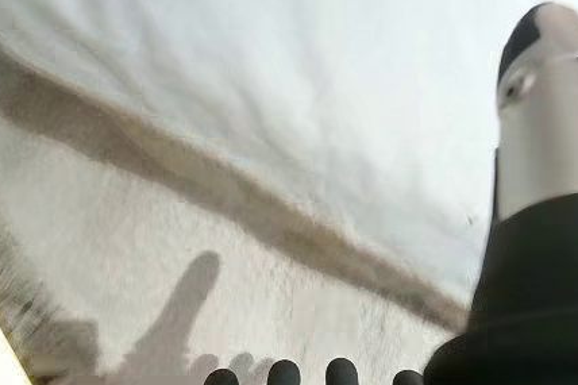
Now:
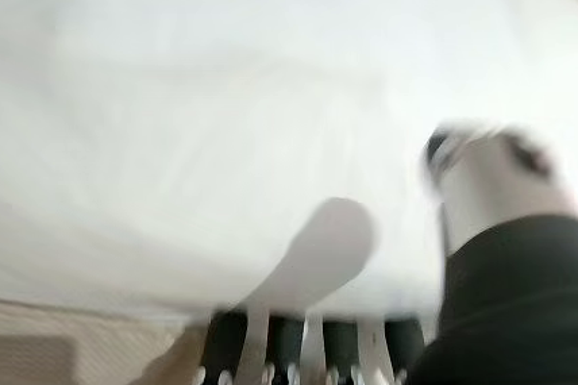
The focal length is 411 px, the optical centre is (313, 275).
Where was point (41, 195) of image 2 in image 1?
[262, 19]
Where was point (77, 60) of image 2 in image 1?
out of view
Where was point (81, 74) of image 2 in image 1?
out of view
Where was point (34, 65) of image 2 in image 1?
out of view
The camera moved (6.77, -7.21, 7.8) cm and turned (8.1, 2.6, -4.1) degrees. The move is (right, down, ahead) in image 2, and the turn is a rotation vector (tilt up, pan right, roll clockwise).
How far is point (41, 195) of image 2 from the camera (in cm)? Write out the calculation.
Match in image 1: (262, 19)
Lens distortion: small
Corrected for the turn = (262, 19) rotated by (-8.1, -2.6, 4.1) degrees = (263, 89)
Disparity in x = 263 - 41 = 222 px
Pixels from centre = 263 - 313 = -50 px
Depth = (focal length * move right - pixels from centre * move ahead) / disparity = (411 * 6.77 - (-50) * 7.8) / 222 = (2782.47 - (-390)) / 222 = 3172.47 / 222 = 14.3 cm
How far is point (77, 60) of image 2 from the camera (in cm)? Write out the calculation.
Match in image 1: out of view, so can't triangulate
Depth: about 14.8 cm
